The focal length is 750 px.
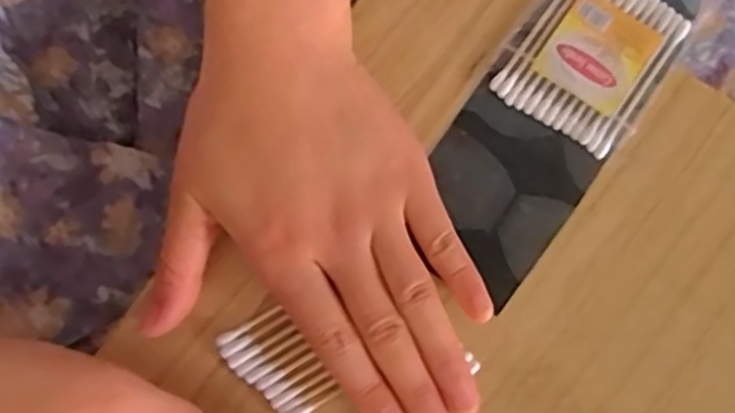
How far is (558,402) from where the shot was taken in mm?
290

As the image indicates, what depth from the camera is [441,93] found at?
0.32m

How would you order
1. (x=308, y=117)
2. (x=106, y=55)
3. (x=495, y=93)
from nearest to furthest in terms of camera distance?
1. (x=308, y=117)
2. (x=495, y=93)
3. (x=106, y=55)

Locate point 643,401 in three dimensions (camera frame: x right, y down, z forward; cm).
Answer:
(10.9, 7.7, 28.6)

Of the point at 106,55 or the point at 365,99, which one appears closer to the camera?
the point at 365,99

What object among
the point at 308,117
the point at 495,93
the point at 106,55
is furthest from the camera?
the point at 106,55

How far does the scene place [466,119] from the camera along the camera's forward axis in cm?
31.4

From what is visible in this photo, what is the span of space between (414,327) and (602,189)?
96 millimetres

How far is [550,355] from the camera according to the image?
11.50 inches

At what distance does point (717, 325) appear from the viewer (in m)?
0.29

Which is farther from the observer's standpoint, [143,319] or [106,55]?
[106,55]

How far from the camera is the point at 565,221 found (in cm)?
30.2

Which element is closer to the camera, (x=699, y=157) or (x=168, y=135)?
(x=699, y=157)

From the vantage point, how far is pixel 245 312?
307 millimetres

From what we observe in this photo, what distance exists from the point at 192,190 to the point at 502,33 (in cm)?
14.4

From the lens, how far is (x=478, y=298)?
288mm

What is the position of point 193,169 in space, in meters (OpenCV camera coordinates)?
(-0.065, -0.014, 0.293)

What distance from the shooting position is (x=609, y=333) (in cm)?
29.1

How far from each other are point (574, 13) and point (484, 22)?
0.04 metres

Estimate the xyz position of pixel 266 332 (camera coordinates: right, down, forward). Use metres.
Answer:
(-0.039, 0.050, 0.305)

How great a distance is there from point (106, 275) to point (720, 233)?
0.28 metres

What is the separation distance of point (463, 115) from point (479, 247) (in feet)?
0.18
